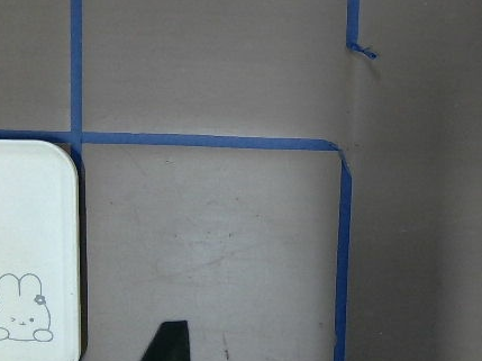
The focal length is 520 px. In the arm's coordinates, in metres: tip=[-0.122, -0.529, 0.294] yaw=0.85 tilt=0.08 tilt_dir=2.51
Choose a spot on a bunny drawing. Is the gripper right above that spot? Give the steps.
Bunny drawing: pixel (21, 315)
Going straight down, the gripper lands at: (332, 197)
Gap right in the picture: about -0.286 m
Gap up in the picture: about -0.102 m
Picture right, in the arm's axes = (cos(yaw), sin(yaw)) = (cos(0.85), sin(0.85)) = (0.660, 0.751)
Picture up, in the arm's axes = (-sin(yaw), cos(yaw)) = (-0.751, 0.660)
Move = gap right * picture right + gap up * picture up = -0.286 * (0.660, 0.751) + (-0.102) * (-0.751, 0.660) = (-0.112, -0.282) m
Target = tip + move = (-0.122, -0.529) + (-0.112, -0.282) = (-0.234, -0.811) m
Distance to move = sqrt((-0.112)^2 + (-0.282)^2) = 0.303 m
Lined up (within 0.02 m)? 0.303 >= 0.02, so no
